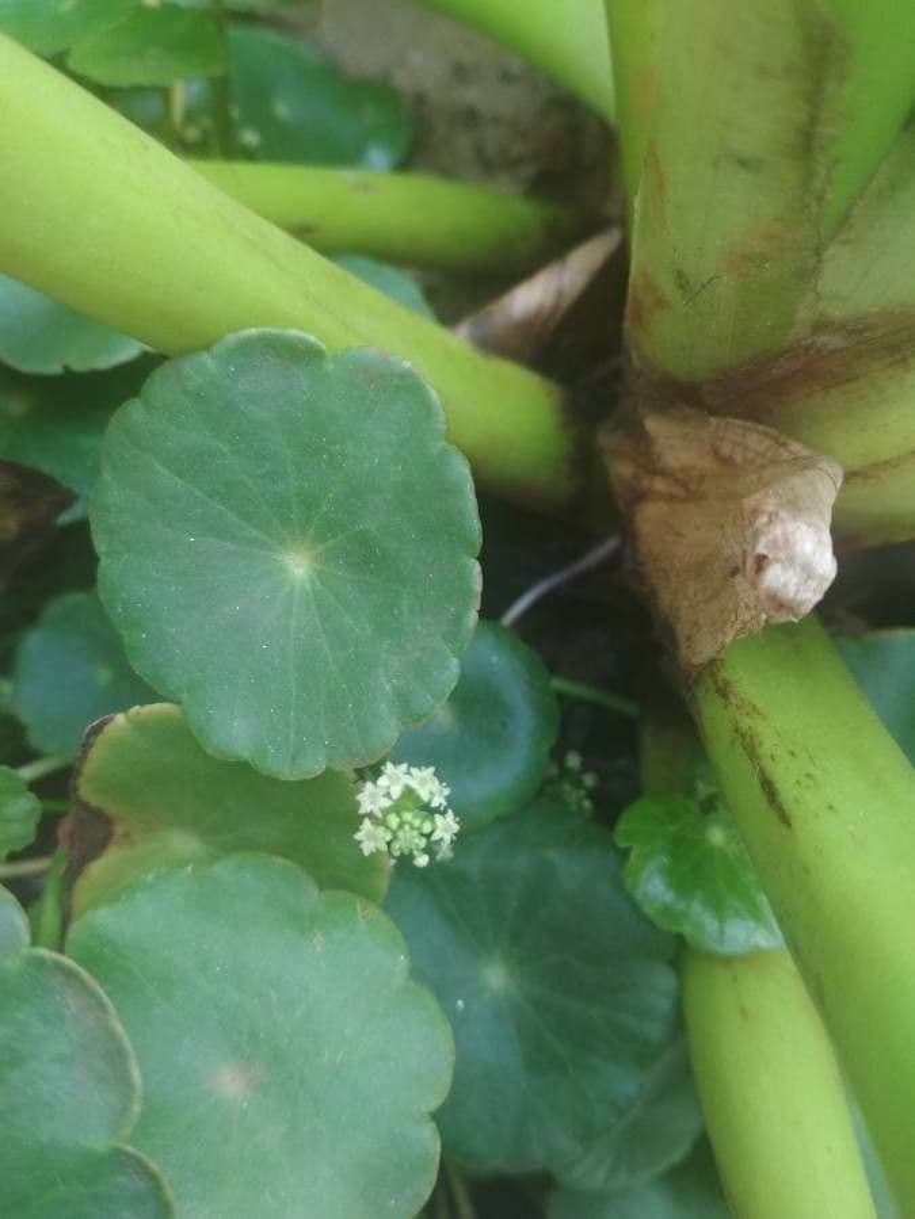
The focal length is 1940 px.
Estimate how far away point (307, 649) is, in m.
0.22
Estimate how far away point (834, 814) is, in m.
0.21
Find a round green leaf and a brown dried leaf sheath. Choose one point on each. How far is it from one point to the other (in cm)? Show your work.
Round green leaf: at (289, 550), depth ≈ 22.1 cm
Brown dried leaf sheath: at (723, 526), depth ≈ 22.8 cm
Difference in the image plane ≈ 5.0 cm
Depth difference = 22.8 − 22.1 = 0.7 cm
Total distance = √(difference in the image plane² + depth difference²) = √(5.0² + 0.7²) = 5.0 cm
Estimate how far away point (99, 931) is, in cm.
20.9
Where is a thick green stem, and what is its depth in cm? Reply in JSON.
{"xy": [397, 216], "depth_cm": 28.0}
